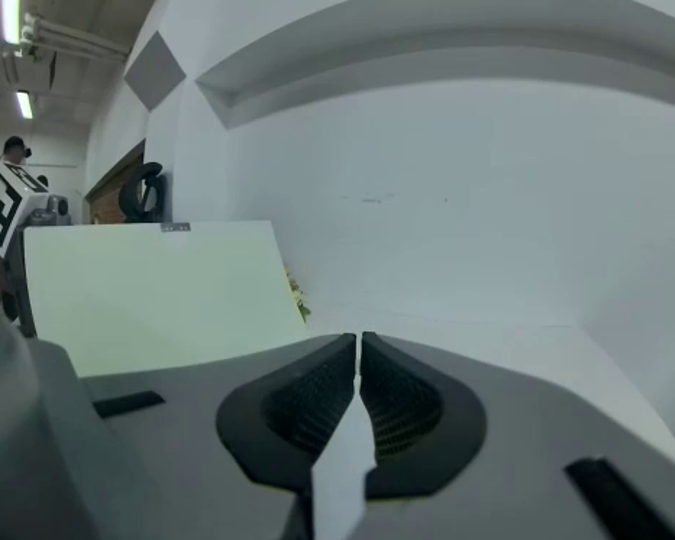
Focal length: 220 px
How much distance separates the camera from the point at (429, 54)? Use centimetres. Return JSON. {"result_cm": 33.4}
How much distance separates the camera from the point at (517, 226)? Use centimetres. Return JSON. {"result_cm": 36.4}
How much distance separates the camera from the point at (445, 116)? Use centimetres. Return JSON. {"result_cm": 36.9}
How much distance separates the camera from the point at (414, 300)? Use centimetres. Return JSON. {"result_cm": 51.4}
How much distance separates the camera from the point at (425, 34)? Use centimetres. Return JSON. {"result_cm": 31.6}
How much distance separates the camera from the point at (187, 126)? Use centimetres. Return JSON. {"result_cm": 57.0}
